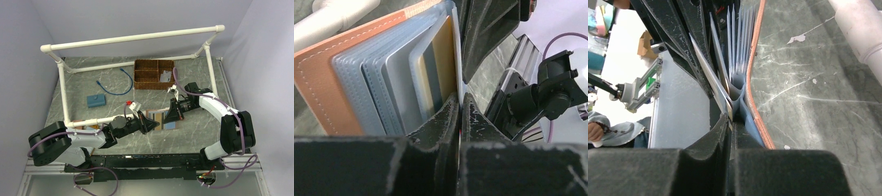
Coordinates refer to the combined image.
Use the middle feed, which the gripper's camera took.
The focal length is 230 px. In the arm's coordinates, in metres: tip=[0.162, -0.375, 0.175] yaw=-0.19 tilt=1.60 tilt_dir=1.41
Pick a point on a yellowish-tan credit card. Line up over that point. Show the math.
Yellowish-tan credit card: pixel (444, 55)
Spot straight below the gripper: (365, 159)
Gap right in the image ≈ -0.023 m, after correcting for the viewing angle (in raw pixels, the point is right of the landing spot)
Gap up in the image ≈ 0.017 m
Image right, in the arm's axes = (cos(yaw), sin(yaw)) = (cos(-0.19), sin(-0.19)) = (0.982, -0.189)
Image up, in the arm's axes = (-sin(yaw), cos(yaw)) = (0.189, 0.982)
Move = gap right * image right + gap up * image up = -0.023 * (0.982, -0.189) + 0.017 * (0.189, 0.982) = (-0.019, 0.021) m
Target = tip + move = (0.162, -0.375) + (-0.019, 0.021) = (0.143, -0.354) m
Distance to move = sqrt((-0.019)^2 + 0.021^2) = 0.028 m
Lined up before moving (within 0.02 m)? 0.028 >= 0.02, so no
